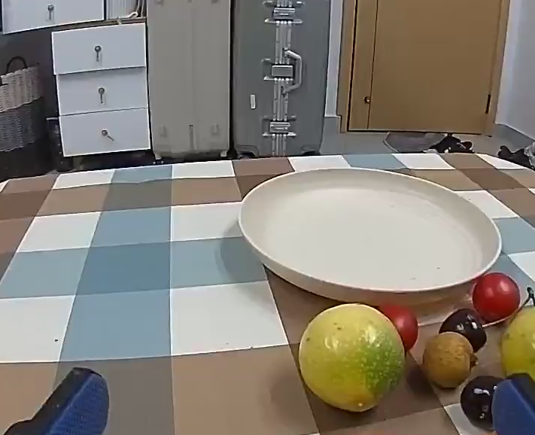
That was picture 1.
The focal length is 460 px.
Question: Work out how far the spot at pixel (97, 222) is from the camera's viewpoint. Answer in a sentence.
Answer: The spot at pixel (97, 222) lies at roughly 467 millimetres from the camera.

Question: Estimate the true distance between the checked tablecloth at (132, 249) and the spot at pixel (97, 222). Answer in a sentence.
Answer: The distance separating the checked tablecloth at (132, 249) and the spot at pixel (97, 222) is roughly 74 millimetres.

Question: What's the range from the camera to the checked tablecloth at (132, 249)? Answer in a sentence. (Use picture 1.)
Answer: The distance from the camera to the checked tablecloth at (132, 249) comes out to 420 millimetres.

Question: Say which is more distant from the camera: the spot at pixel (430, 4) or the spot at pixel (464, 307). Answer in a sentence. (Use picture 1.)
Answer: Depth comparison of the spot at pixel (430, 4) and the spot at pixel (464, 307): the farther is the spot at pixel (430, 4).

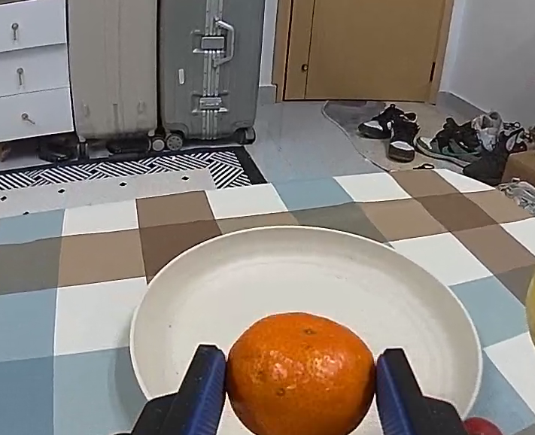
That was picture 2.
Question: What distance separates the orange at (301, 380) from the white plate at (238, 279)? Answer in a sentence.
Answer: Going straight from the orange at (301, 380) to the white plate at (238, 279) covers 276 millimetres.

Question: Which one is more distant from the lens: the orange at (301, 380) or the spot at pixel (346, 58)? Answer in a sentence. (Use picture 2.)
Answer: When the orange at (301, 380) and the spot at pixel (346, 58) are compared by camera distance, the farther is the spot at pixel (346, 58).

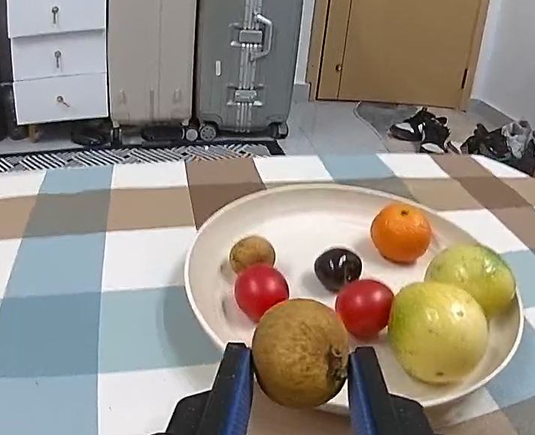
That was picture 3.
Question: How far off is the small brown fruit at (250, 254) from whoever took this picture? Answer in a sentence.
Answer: Looking through the camera, the small brown fruit at (250, 254) is about 325 millimetres away.

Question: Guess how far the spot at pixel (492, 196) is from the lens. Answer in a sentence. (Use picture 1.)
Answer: From the lens, the spot at pixel (492, 196) is about 544 millimetres away.

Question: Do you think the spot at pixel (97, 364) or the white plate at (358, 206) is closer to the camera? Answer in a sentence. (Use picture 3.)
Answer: Of the spot at pixel (97, 364) and the white plate at (358, 206), nearest the camera position is the spot at pixel (97, 364).

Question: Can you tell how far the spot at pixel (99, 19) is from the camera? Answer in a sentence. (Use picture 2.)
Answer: The depth of the spot at pixel (99, 19) is 1584 millimetres.

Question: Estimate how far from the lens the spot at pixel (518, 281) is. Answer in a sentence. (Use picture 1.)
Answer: Along the camera's viewing axis, the spot at pixel (518, 281) is 369 millimetres out.

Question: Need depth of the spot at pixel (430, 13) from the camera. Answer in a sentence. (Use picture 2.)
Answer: The picture puts the spot at pixel (430, 13) at a depth of 2488 millimetres.

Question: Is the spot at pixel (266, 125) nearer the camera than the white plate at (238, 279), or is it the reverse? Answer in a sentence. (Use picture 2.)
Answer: Comparing how far the spot at pixel (266, 125) and the white plate at (238, 279) are from the camera, the nearer is the white plate at (238, 279).

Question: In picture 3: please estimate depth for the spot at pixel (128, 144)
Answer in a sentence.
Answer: Seen from the camera, the spot at pixel (128, 144) lies at a depth of 1874 millimetres.

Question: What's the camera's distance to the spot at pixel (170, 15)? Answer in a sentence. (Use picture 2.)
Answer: The camera is separated from the spot at pixel (170, 15) by 1636 millimetres.

